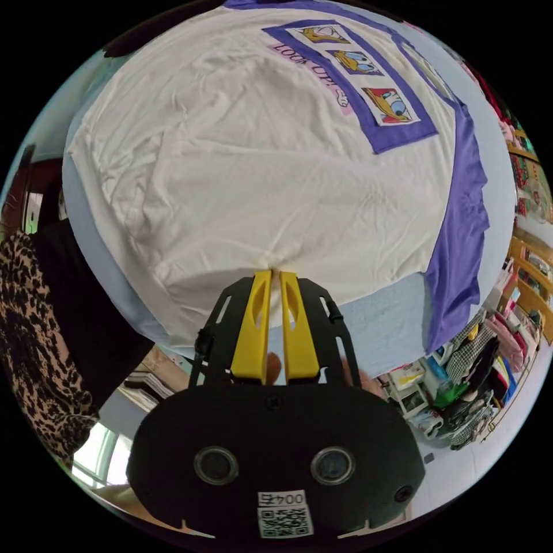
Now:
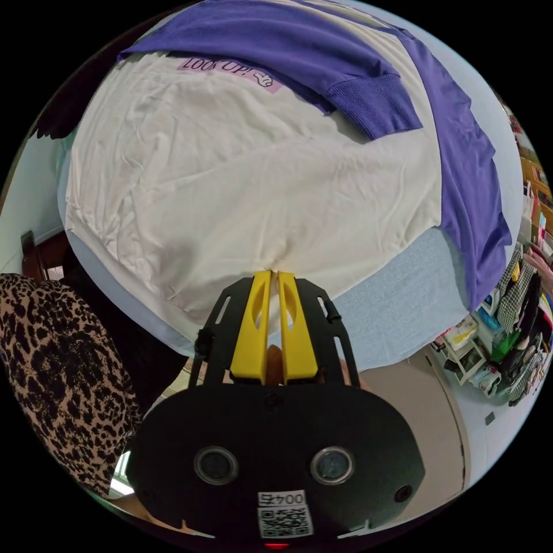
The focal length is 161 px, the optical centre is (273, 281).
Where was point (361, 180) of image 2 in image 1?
[380, 215]
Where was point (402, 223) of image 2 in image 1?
[398, 261]
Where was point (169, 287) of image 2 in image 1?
[157, 251]
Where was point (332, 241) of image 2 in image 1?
[340, 258]
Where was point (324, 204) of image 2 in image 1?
[345, 223]
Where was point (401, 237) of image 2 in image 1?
[393, 272]
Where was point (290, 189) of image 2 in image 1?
[324, 200]
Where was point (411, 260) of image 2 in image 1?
[393, 294]
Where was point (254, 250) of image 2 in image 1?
[269, 242]
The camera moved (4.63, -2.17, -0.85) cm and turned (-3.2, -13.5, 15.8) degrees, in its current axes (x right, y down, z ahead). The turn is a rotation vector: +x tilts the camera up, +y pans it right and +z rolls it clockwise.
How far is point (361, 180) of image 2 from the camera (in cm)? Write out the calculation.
Match in image 1: (380, 215)
Lens distortion: too large to triangulate
Estimated depth ≈ 13.6 cm
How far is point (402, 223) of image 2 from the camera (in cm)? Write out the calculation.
Match in image 1: (398, 261)
Lens distortion: too large to triangulate
Estimated depth ≈ 15.0 cm
